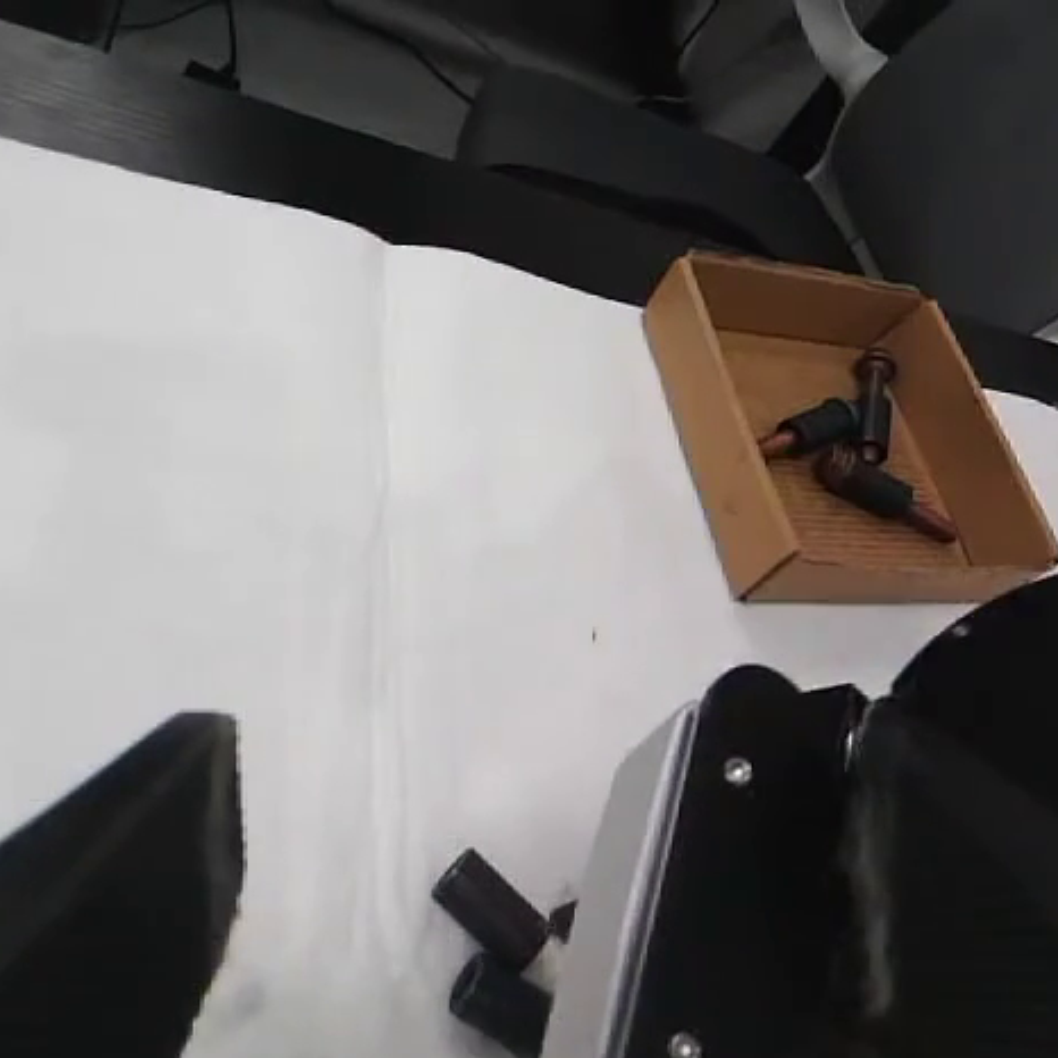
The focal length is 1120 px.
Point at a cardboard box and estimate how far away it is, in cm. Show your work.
Pixel: (752, 339)
Edges: (793, 266), (905, 600)
Apparent size = √((905 − 793)² + (600 − 266)²) = 352 px
Physical size ≈ 16.3 cm
Depth = focal length × physical size ÷ apparent size = 1120 × 16.3 ÷ 352 = 51.9 cm
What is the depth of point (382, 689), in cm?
35.9
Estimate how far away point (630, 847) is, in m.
0.171
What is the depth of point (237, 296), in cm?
42.3
